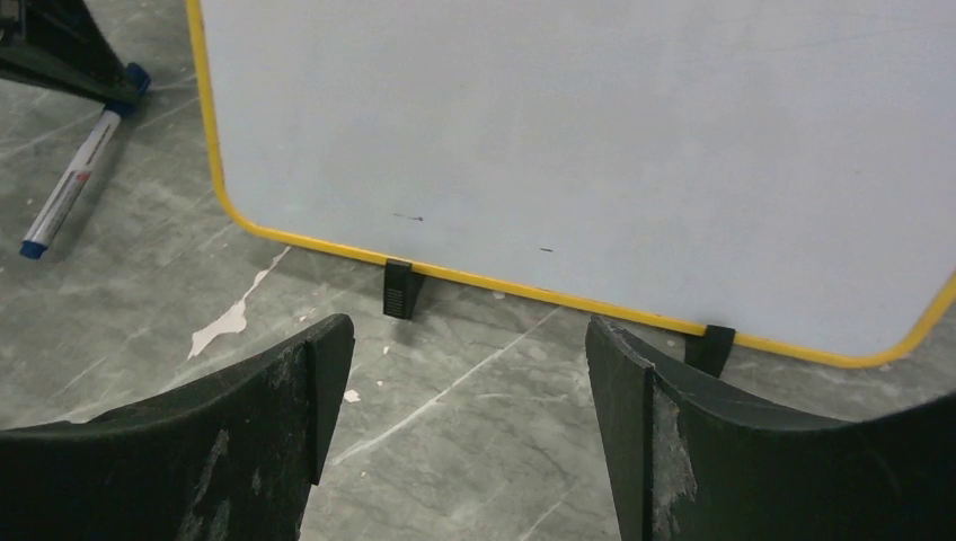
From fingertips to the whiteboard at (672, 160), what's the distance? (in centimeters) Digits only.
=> 11.7
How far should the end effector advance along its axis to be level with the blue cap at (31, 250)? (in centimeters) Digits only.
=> 9.3
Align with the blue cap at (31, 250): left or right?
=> left
